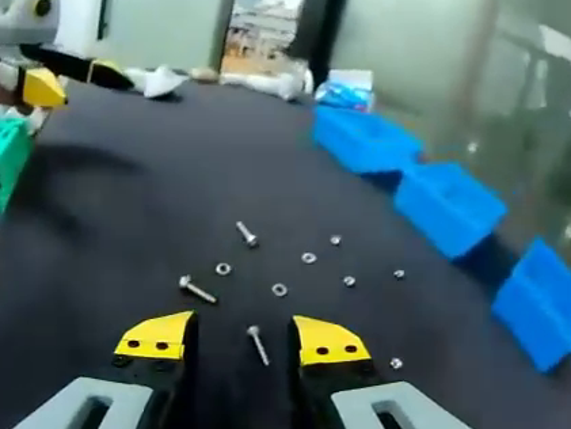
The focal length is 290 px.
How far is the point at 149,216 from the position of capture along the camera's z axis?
0.210 meters

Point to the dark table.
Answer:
(109, 213)

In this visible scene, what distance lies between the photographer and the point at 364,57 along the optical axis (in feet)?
2.270

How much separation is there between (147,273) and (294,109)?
481mm

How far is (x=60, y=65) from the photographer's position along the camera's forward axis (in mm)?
199

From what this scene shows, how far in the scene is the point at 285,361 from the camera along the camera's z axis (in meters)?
0.152

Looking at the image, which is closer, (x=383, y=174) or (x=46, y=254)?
(x=46, y=254)

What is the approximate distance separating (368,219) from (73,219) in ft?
0.912

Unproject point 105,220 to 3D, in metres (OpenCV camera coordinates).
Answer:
(-0.136, 0.008, 0.188)

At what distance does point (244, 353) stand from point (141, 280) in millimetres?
79

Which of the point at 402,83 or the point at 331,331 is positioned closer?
the point at 331,331

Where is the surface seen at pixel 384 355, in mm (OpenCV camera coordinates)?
(69, 96, 171)

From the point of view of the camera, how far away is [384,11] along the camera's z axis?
59.1 centimetres

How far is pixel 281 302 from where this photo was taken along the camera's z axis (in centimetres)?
18.7

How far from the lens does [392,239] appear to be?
0.929 ft

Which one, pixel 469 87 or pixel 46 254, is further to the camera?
pixel 469 87

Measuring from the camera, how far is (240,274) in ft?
0.638

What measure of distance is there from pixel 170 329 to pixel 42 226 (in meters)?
0.159
